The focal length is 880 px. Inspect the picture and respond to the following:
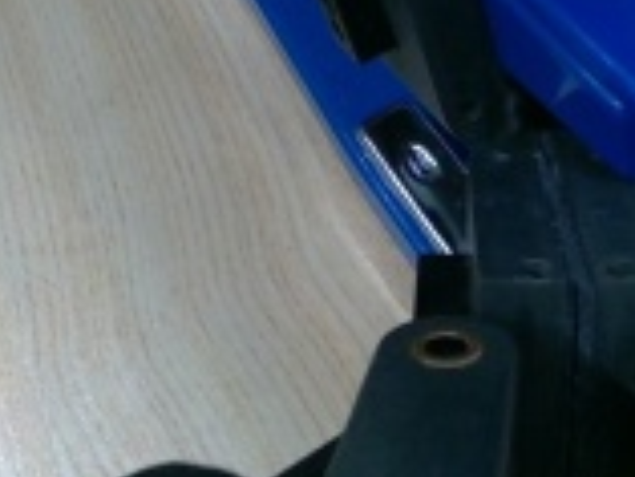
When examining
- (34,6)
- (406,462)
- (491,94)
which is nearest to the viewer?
(406,462)

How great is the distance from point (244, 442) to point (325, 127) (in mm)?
52

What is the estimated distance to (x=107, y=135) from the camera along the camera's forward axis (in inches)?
6.27

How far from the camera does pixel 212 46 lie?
0.163 meters

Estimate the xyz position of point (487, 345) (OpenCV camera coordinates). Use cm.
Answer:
(1.1, 0.7, 5.8)

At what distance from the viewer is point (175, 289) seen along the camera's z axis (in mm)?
142

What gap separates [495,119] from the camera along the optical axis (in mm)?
99

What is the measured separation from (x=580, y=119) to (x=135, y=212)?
0.301 ft

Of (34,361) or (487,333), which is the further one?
(34,361)

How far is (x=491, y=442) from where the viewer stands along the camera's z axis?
0.051 metres

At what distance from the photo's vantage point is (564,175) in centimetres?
7.5

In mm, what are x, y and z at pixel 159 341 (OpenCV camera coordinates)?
(-22, 15, 138)

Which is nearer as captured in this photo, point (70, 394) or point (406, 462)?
point (406, 462)

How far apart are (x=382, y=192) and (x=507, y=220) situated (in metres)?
0.061

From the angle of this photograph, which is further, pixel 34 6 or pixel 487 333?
pixel 34 6

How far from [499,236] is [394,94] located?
2.73 inches

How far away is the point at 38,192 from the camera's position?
15.7cm

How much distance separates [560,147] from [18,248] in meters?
0.101

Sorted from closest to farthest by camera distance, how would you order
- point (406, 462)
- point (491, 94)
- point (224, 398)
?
point (406, 462), point (491, 94), point (224, 398)

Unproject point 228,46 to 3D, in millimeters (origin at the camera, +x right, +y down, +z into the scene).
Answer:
(-16, -35, 162)

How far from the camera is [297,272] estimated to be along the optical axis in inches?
5.40

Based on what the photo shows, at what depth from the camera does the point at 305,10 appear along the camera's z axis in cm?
14.6
